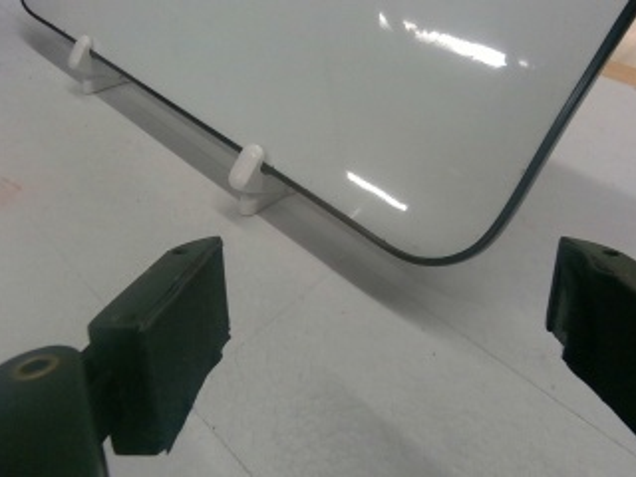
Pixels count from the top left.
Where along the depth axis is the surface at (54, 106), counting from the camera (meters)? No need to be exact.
0.29
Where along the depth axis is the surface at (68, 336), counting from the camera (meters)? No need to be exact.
0.18
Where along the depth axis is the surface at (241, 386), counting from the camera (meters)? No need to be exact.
0.16
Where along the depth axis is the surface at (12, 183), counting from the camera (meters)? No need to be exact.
0.24
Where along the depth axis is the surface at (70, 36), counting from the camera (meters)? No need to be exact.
0.30
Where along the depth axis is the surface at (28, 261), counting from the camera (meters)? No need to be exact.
0.20
